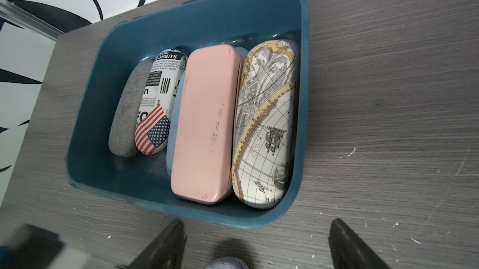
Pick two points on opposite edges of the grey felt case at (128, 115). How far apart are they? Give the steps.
Actual span ~ 15.0 cm
Opposite edges: (121, 156), (137, 64)
Span in pixels = sqrt((137 - 121)**2 + (156 - 64)**2) = 93 px
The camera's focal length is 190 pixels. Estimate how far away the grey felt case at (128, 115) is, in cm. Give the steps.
Depth = focal length * actual span / span in pixels = 190 * 15.0 / 93 = 30.6 cm
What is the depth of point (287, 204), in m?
0.154
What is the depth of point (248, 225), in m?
0.160
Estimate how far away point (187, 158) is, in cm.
20.9
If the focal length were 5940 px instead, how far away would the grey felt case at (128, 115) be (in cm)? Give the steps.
Depth = focal length * actual span / span in pixels = 5940 * 15.0 / 93 = 958.1 cm
